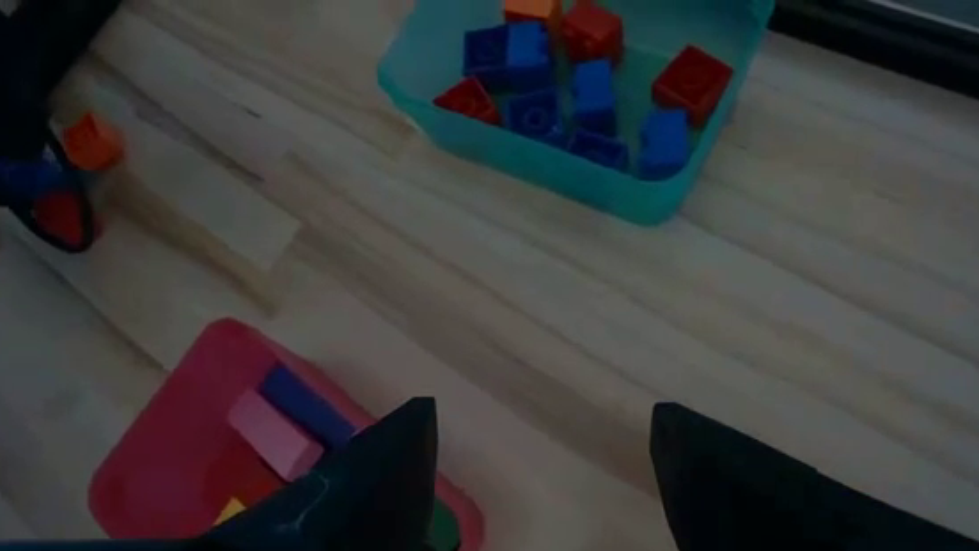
### left or right of the gripper, the red block located at (690, 85)?
right

### To get my fingers lined up with the pink block located at (288, 450), which way and how far do I move sideways?
left by 12.5 centimeters

### How much farther forward along the approach axis is the red block located at (690, 85) than the fingertips?
25.2 centimeters

### By how much, and which way, is the blue block located at (284, 390) off to the side of the gripper?
left by 13.7 centimeters

### For the gripper to line up with the red block located at (690, 85), what vertical move in the gripper frame is needed?
up by 6.7 centimeters

### In the direction the gripper is pointing, how far off is the pink block located at (288, 450)?
17.3 centimeters

### camera image wise should i go up or down to be aiming at the pink block located at (288, 450)
down

